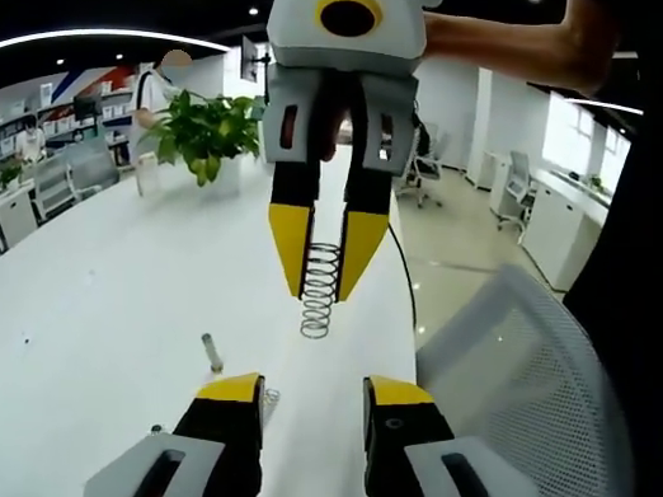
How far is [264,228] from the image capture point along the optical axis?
591 mm

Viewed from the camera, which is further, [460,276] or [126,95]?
[126,95]

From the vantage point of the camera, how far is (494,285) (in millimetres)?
246

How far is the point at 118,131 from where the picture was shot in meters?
3.739

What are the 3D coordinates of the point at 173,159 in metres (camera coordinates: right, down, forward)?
(-0.484, -0.279, 0.695)

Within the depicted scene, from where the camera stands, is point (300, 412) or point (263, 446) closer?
point (263, 446)

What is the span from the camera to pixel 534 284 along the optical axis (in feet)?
0.665

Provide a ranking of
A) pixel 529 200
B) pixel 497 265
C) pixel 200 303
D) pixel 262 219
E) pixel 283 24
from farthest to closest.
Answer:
pixel 529 200 → pixel 497 265 → pixel 262 219 → pixel 200 303 → pixel 283 24

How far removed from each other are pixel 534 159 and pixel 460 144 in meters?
1.540

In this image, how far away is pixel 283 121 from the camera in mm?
127

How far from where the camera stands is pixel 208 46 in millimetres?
4074

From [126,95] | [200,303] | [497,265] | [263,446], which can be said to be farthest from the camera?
[126,95]

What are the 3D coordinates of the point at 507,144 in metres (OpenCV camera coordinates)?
(3.133, -1.852, 3.761)

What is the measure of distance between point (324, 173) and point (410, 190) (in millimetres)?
2567

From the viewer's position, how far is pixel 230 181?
2.410 feet

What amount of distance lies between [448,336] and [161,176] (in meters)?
1.211

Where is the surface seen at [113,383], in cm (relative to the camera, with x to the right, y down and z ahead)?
(-26.2, 16.2, 21.4)

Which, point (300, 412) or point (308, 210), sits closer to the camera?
point (308, 210)

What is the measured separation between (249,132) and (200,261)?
389mm

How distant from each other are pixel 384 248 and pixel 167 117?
2.208ft

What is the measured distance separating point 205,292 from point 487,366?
15.78 inches

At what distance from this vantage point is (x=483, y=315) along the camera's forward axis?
253 mm

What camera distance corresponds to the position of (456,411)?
0.803ft
